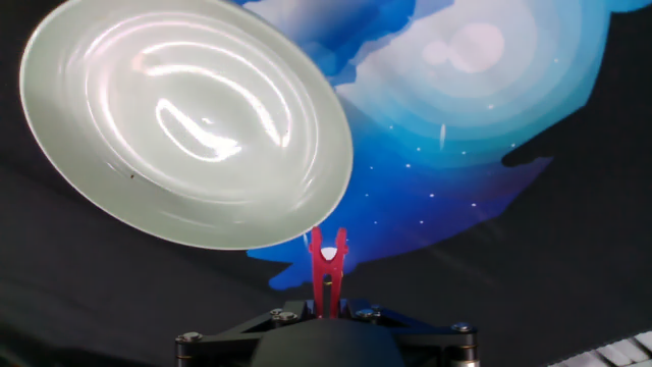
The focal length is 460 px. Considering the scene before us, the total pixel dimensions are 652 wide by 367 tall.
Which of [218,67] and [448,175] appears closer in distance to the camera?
[218,67]

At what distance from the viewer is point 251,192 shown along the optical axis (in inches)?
13.50

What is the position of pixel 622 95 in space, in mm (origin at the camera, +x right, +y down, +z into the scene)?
(169, -55, 266)

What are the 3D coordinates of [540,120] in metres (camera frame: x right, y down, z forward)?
(0.129, -0.042, 0.283)

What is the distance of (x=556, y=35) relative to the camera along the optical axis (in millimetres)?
245

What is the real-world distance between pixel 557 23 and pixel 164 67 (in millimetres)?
220

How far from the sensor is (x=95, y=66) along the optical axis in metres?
0.274

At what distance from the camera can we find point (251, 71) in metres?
0.272

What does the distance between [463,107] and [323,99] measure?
8.7cm

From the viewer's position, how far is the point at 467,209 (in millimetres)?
344

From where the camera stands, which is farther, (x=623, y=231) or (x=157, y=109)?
(x=623, y=231)

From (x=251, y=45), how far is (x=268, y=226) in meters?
0.142

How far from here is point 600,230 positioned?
0.348 m

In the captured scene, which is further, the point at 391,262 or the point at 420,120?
the point at 391,262

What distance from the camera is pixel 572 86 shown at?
0.265 m

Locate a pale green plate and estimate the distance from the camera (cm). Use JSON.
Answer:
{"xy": [183, 121], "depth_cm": 30.4}

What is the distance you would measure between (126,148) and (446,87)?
219 millimetres

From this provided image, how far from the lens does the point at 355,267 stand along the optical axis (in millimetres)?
409
